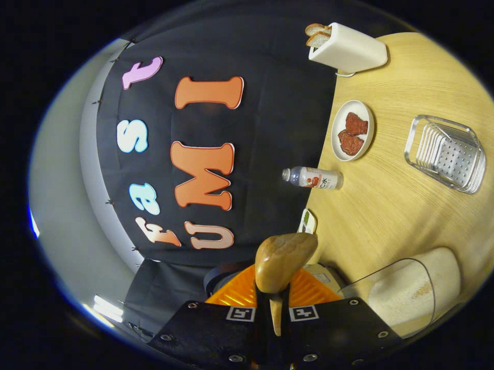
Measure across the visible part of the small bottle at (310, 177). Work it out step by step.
Physical size ≈ 19.2 cm
Opposite edges: (281, 175), (343, 180)
Size in pixels = √((343 - 281)² + (180 - 175)²) = 62 px
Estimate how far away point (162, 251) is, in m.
0.935
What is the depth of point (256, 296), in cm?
8.2
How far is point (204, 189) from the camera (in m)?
0.748
